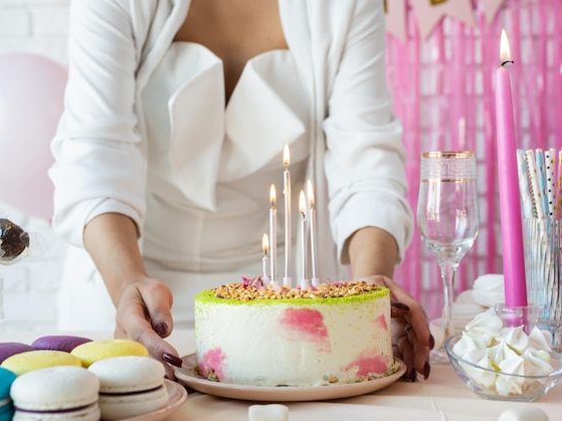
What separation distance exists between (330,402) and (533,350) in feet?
0.63

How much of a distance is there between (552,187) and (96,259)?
667 mm

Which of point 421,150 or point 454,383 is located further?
point 421,150

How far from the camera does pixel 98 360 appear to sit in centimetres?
66

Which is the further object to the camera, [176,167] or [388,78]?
[388,78]

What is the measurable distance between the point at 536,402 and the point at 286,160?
0.36m

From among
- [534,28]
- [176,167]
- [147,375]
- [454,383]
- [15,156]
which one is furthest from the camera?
[534,28]

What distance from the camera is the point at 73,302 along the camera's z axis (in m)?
1.50

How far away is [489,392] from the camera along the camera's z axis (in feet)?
2.41

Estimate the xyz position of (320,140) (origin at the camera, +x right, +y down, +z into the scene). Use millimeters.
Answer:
(73, -130, 1487)

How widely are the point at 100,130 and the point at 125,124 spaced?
49mm

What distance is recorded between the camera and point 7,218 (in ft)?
3.26

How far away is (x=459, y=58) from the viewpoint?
3131 millimetres

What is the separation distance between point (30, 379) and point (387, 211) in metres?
0.80

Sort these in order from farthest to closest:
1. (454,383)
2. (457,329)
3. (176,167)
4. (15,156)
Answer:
(15,156) → (176,167) → (457,329) → (454,383)

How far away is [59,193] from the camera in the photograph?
128cm

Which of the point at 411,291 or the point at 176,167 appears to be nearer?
the point at 176,167

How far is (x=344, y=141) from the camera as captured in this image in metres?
1.42

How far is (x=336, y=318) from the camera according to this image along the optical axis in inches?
29.7

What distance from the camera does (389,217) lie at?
128cm

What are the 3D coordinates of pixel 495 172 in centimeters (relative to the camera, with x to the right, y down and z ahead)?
(84, -15, 314)

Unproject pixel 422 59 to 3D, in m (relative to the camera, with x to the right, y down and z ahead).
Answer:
(0.56, -0.59, 3.16)

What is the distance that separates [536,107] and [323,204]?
189 centimetres
